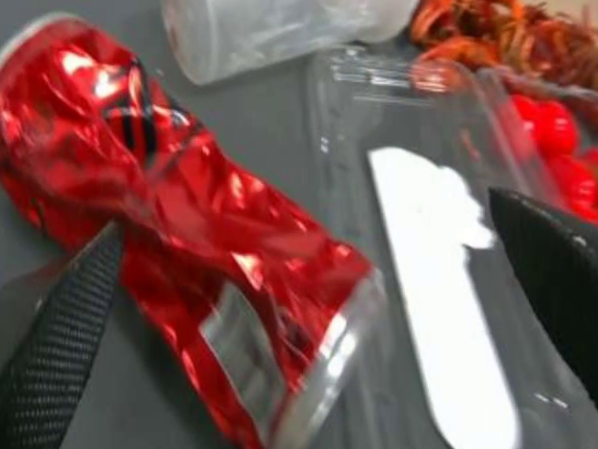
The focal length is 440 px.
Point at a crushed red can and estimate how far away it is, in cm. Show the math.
Pixel: (265, 305)
Edges: (1, 52), (339, 390)
Apparent size = √((339 - 1)² + (390 - 52)²) = 478 px
True size ≈ 13.2 cm
Depth = focal length × true size / apparent size = 440 × 13.2 / 478 = 12.2 cm
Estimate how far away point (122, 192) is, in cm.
13.4
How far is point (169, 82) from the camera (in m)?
0.237
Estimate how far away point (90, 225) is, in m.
0.143
